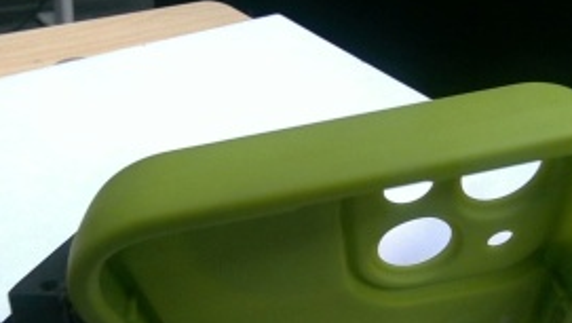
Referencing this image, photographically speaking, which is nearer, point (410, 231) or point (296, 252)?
point (296, 252)

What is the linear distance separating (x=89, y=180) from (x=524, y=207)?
0.865 ft

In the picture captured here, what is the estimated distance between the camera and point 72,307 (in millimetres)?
67

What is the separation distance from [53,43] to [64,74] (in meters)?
0.10

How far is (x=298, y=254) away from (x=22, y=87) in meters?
0.34

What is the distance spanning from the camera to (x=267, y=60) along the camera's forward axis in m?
0.46

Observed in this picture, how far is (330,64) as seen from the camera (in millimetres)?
488

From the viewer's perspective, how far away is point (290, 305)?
8.0 centimetres

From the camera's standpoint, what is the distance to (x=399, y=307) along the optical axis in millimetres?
83

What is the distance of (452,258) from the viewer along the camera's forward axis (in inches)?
3.14

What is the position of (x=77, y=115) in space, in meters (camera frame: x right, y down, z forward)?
(-0.146, -0.032, 0.331)

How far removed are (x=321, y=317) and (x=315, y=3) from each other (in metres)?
1.28

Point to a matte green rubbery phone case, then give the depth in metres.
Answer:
[368,288], 0.080 metres

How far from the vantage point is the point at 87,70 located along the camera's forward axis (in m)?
0.38

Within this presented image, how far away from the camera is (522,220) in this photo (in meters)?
0.08

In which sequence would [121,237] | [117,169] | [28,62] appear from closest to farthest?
1. [121,237]
2. [117,169]
3. [28,62]

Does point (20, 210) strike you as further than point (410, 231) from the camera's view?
No

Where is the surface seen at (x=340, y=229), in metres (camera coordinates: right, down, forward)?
(0.009, 0.011, 0.072)
